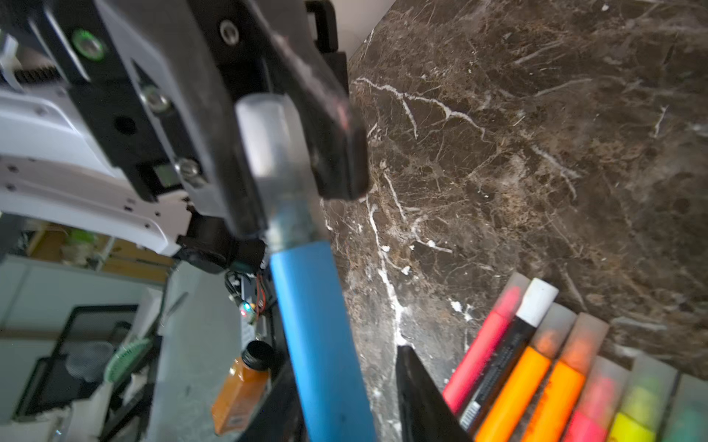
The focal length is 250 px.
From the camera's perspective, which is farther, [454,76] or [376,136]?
[376,136]

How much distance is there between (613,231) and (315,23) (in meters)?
0.238

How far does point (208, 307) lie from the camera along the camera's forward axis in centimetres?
55.8

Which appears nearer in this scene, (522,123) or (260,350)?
(522,123)

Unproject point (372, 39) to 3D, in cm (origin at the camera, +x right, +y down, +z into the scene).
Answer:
(3.9, -33.3, 49.1)

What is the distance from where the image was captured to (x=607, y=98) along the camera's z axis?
21.0 cm

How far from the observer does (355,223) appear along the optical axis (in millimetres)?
353

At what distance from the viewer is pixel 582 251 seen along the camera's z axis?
18.9cm

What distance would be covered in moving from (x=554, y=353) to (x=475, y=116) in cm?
22.7

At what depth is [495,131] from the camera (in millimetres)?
263

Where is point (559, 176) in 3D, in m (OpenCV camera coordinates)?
(0.178, -0.034, 0.213)

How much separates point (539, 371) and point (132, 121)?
27.1 centimetres

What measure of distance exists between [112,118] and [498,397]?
27.4 cm

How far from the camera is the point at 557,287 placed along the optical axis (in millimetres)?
192

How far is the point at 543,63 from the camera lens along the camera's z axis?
25.4 centimetres

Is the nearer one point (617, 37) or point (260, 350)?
point (617, 37)

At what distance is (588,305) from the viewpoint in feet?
0.584
